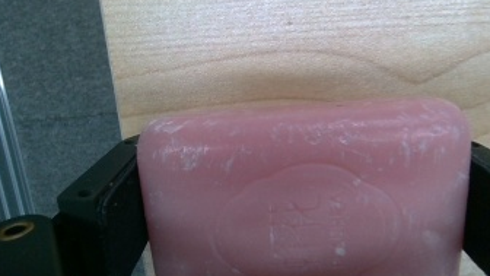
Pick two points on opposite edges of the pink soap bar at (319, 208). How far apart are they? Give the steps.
Physical size ≈ 7.4 cm
Opposite edges: (146, 218), (463, 200)
Size in the image = √((463 − 146)² + (218 − 200)²) = 318 px
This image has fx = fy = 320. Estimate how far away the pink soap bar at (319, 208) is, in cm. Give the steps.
Distance = focal length × physical size / size in the image = 320 × 7.4 / 318 = 7.4 cm
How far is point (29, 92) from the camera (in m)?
0.800
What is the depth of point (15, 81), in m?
0.800
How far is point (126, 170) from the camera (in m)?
0.076
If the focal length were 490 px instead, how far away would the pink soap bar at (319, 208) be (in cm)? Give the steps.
Distance = focal length × physical size / size in the image = 490 × 7.4 / 318 = 11.4 cm
